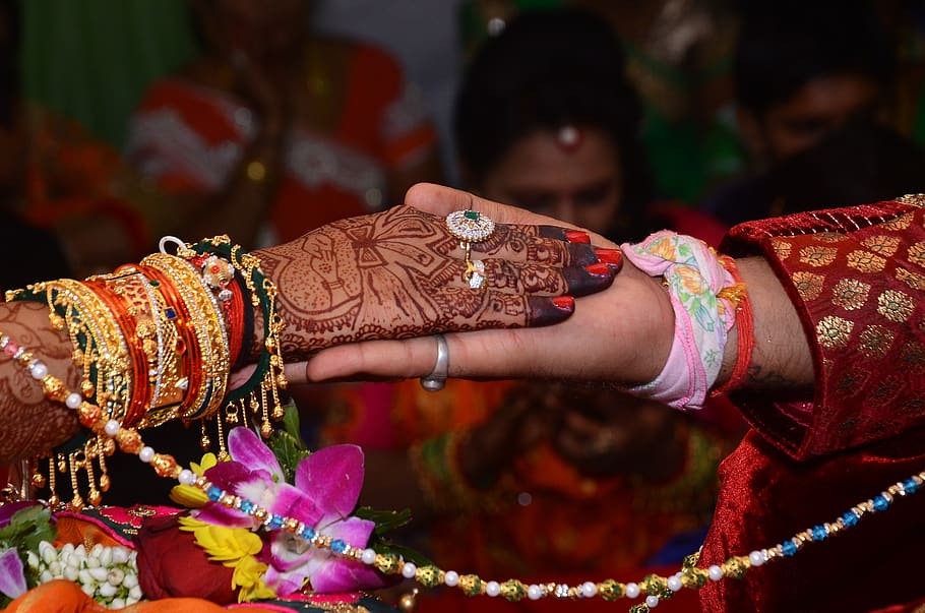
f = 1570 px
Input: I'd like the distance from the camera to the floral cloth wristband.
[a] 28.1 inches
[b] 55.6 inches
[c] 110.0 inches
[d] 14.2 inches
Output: a
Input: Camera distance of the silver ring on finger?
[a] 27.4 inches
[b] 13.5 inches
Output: a
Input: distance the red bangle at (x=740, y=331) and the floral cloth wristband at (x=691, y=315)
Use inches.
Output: 0.9 inches
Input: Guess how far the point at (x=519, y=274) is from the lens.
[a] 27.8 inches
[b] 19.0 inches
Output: a
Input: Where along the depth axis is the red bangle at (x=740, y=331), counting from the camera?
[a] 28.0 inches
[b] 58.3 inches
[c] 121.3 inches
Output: a
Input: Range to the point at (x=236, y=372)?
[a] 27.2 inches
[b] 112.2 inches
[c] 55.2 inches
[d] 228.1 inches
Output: a
